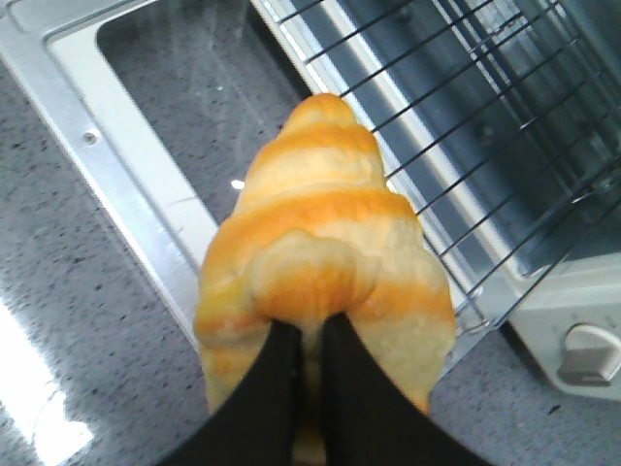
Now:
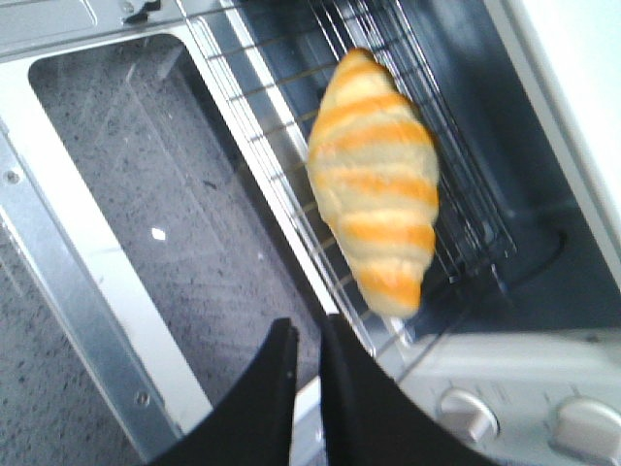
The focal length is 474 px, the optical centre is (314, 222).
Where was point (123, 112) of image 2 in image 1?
[193, 67]
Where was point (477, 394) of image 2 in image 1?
[609, 327]
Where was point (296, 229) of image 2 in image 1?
hidden
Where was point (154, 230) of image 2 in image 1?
[234, 181]
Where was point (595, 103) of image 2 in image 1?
out of view
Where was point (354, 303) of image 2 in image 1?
[450, 236]
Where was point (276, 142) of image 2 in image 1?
[344, 71]
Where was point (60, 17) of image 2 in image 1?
out of view
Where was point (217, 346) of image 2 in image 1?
hidden
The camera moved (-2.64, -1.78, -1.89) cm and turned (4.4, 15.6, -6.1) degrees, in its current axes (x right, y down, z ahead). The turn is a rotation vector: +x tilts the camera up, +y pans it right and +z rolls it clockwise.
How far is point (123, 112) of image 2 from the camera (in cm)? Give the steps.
Same point in image 1: (193, 67)
Lens distortion: small
Corrected for the turn = (193, 67) rotated by (-4.4, -15.6, 6.1) degrees = (64, 72)
Shift in x = 64 - 123 = -59 px
Pixels from centre = 64 - 314 = -250 px
Depth = (focal length * move right - pixels from centre * move ahead) / shift = (474 * (-2.64) - (-250) * (-1.89)) / (-59) = (-1251.36 - 472.5) / (-59) = -1723.86 / (-59) = 29.2 cm
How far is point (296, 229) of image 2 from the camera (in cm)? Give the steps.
Same point in image 1: hidden, so can't triangulate
Depth by eye ~ 29.6 cm
